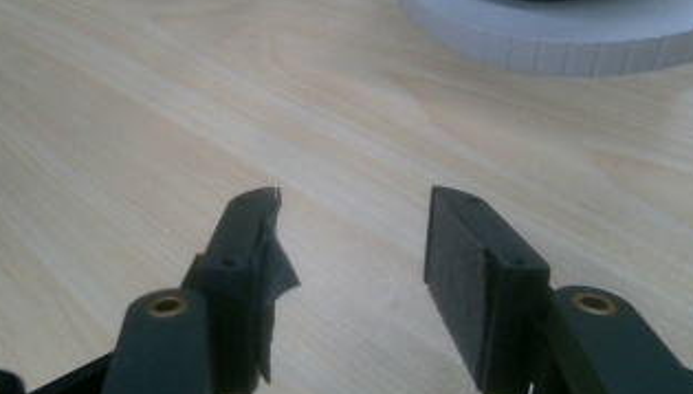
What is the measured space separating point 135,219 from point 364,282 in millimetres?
97

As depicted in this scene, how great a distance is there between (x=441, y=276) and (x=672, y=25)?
0.485ft

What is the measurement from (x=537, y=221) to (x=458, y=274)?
79 millimetres

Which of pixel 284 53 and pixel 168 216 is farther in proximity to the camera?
pixel 284 53

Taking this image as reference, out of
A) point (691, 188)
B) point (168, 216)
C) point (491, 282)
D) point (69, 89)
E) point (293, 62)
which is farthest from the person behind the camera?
point (69, 89)

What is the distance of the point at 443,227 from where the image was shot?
9.8 centimetres

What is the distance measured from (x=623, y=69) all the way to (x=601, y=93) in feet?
0.043

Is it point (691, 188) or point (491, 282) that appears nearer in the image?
point (491, 282)

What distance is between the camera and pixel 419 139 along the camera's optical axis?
185 mm

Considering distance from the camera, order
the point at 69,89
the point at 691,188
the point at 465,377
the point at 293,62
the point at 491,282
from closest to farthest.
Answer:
the point at 491,282 → the point at 465,377 → the point at 691,188 → the point at 293,62 → the point at 69,89

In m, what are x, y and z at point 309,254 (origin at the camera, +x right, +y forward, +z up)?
(-0.013, 0.163, -0.019)

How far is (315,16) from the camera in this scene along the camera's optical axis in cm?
24.7

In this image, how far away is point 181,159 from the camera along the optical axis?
0.201 metres

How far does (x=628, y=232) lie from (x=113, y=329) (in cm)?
16.7

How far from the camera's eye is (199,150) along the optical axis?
202 millimetres

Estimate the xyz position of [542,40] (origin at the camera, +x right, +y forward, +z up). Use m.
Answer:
(0.074, 0.187, 0.059)

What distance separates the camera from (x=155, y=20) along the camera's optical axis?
27.3cm

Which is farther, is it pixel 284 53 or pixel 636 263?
pixel 284 53

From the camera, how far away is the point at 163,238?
177 millimetres

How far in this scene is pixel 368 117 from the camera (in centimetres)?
19.7

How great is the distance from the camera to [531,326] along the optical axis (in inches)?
3.00

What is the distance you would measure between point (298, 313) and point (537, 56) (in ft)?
0.438

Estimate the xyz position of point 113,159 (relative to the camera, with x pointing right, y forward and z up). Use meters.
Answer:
(-0.105, 0.208, 0.017)
